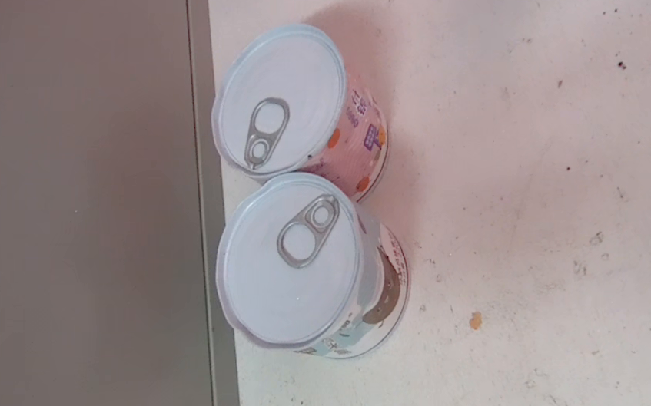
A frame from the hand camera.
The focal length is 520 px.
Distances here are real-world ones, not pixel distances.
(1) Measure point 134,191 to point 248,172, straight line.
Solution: 67 millimetres
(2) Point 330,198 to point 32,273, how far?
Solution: 124 millimetres
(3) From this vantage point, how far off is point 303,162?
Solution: 241 millimetres
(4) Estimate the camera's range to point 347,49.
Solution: 324 millimetres
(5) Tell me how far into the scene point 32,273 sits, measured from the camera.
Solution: 209 millimetres
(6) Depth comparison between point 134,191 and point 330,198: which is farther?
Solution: point 134,191
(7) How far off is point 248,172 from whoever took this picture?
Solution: 254 millimetres
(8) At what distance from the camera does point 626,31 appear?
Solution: 249 millimetres
